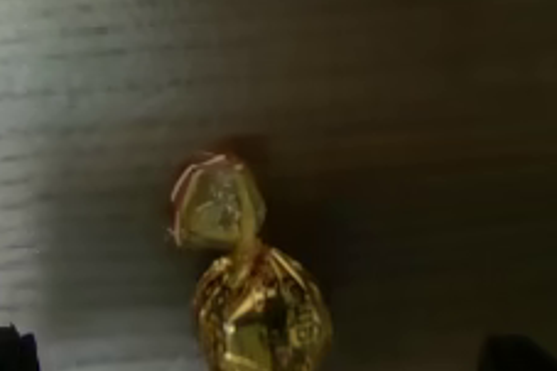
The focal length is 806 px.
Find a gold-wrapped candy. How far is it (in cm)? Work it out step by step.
Position in the image: (254, 315)
Opposite edges: (194, 322), (318, 290)
Apparent size = sqrt((318 - 194)^2 + (322 - 290)^2) = 128 px
Actual size: about 2.0 cm
Distance from the camera = focal length * actual size / apparent size = 806 * 2.0 / 128 = 12.6 cm
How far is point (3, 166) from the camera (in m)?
0.130
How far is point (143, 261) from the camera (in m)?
0.135
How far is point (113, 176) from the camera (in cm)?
13.2
